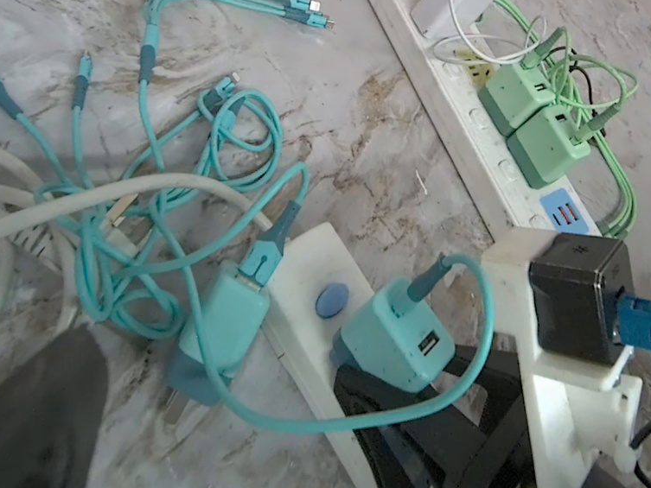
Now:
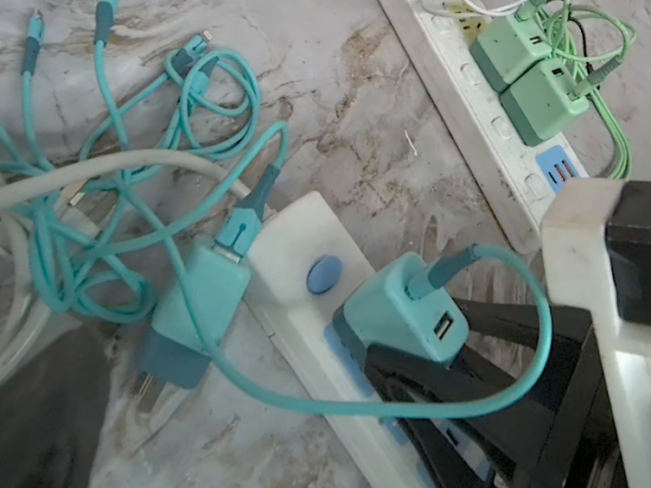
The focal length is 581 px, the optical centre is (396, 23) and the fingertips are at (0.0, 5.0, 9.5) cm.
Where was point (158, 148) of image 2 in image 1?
[191, 174]
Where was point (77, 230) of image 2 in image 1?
[118, 249]
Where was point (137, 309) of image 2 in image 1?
[167, 327]
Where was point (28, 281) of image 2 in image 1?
[74, 294]
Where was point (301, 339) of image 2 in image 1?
[309, 361]
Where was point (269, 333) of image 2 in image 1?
[279, 355]
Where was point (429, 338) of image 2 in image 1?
[414, 354]
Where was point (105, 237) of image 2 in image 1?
[142, 258]
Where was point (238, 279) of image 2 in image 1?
[258, 306]
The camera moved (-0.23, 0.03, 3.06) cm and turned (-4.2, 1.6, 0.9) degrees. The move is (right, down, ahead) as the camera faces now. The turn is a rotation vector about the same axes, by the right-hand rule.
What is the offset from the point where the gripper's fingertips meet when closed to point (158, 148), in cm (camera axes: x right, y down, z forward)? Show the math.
Match in image 1: (191, 174)
Lens distortion: small
Corrected for the turn = (191, 174) rotated by (4.2, -1.6, -0.9) degrees = (178, 134)
Shift in x = 178 - 158 = 20 px
Pixels from centre = 178 - 396 = -218 px
Depth = (focal length · move right - pixels from centre · move ahead) / shift = (581 · (-0.23) - (-218) · 3.06) / 20 = (-133.63 - (-667.08)) / 20 = 533.45 / 20 = 26.7 cm
Right of the camera ≈ -10.9 cm
Down from the camera ≈ 5.3 cm
From the fingertips = (right, down, depth) - fingertips = (-10.9, 5.3, 26.7) - (0.0, 5.0, 9.5) = (-10.9, 0.3, 17.2) cm
Would the fingertips close on that exact spot? no
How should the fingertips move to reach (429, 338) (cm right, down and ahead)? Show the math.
Match in image 1: (414, 354)
Lens distortion: small, but non-square pixels can throw off triangulation
Depth ≈ 22.8 cm
Right of the camera ≈ 1.3 cm
Down from the camera ≈ 11.5 cm
From the fingertips = (right, down, depth) - fingertips = (1.3, 11.5, 22.8) - (0.0, 5.0, 9.5) = (1.3, 6.5, 13.3) cm
Would the fingertips close on that exact spot? no
